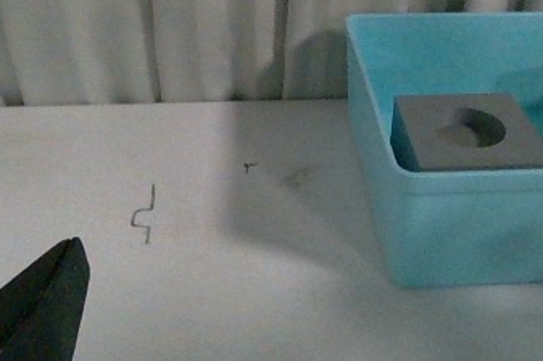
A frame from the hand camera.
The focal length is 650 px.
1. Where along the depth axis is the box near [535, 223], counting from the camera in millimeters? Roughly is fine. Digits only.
399
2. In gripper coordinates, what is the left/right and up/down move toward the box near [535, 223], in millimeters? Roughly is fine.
153 right, then 190 down
